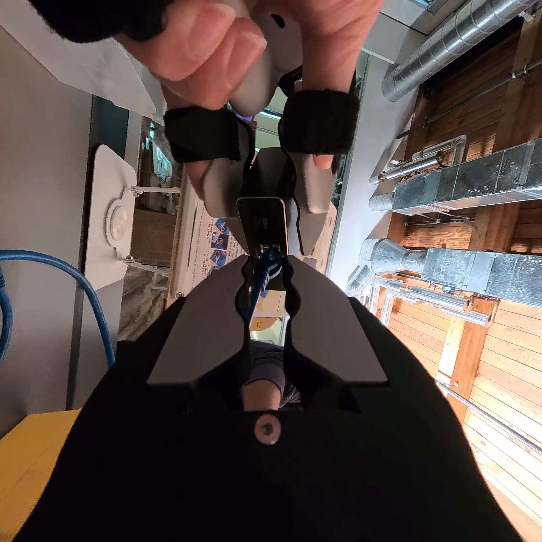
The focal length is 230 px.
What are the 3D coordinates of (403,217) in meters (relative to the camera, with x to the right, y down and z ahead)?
(1.856, -0.747, 3.191)

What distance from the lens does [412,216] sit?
3125mm

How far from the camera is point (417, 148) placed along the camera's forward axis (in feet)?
10.057

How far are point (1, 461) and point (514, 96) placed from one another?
10.742 feet

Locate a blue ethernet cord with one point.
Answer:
[259,288]

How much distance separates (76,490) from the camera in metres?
0.045

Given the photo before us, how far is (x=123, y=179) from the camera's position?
1.358ft

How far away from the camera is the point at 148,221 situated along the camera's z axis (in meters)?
2.491

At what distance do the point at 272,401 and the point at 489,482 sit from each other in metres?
3.013

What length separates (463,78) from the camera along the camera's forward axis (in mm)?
2678

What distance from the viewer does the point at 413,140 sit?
3.038m

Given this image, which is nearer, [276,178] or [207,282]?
[207,282]

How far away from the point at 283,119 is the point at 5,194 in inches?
10.06

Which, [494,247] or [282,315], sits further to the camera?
[494,247]

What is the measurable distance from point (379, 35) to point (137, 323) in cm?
464.9

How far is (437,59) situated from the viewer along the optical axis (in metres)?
2.224

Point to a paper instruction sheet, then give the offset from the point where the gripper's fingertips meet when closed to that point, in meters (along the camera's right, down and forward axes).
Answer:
(211, 243), offset (-0.100, -0.040, 0.239)

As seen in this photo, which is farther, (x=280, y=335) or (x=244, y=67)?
(x=280, y=335)

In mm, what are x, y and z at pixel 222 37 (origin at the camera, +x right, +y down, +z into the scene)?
(-13, -62, 61)
